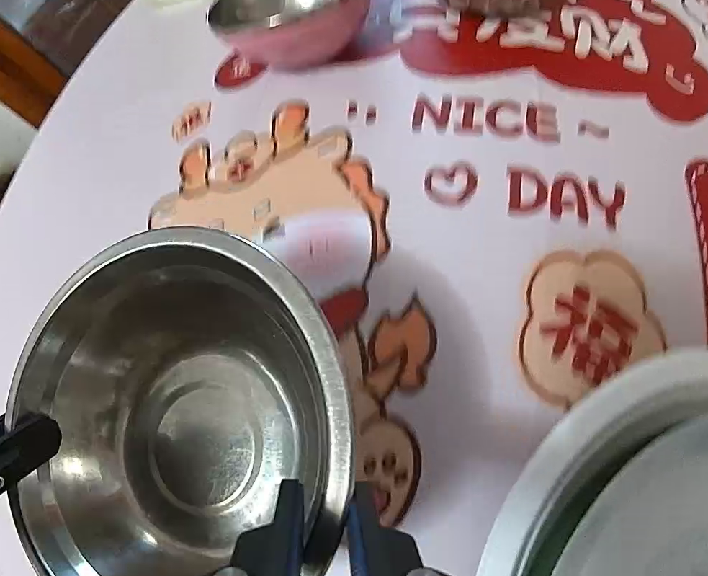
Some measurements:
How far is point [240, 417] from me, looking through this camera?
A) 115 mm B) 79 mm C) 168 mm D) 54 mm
C
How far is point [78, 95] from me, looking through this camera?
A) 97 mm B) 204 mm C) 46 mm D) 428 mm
D
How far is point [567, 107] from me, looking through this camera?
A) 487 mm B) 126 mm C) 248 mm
C
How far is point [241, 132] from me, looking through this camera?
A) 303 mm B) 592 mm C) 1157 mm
A
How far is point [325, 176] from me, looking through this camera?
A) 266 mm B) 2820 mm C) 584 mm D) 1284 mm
A
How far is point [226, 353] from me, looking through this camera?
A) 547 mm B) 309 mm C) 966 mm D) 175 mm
D
